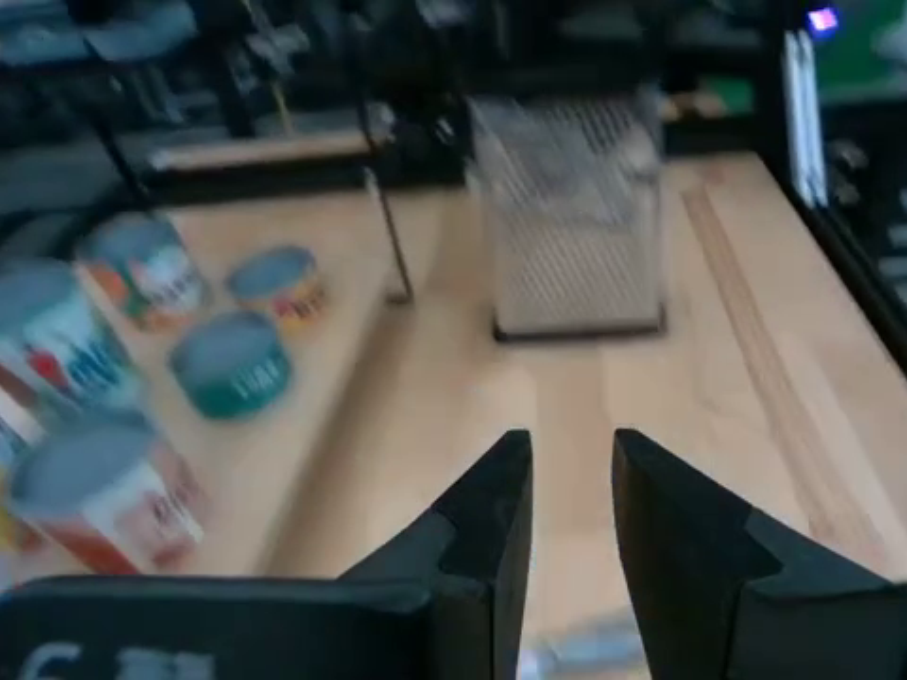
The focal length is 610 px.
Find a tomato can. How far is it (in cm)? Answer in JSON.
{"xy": [104, 493], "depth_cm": 25.3}
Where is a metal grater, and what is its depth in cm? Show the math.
Location: (567, 169)
Opposite edges: (482, 216), (657, 209)
Apparent span = sqrt((657 - 482)**2 + (216 - 209)**2) = 175 px
True span ~ 11.2 cm
Depth = focal length * true span / apparent span = 610 * 11.2 / 175 = 39.0 cm
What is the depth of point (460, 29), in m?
0.443
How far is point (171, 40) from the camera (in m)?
1.840
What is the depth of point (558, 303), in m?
0.434
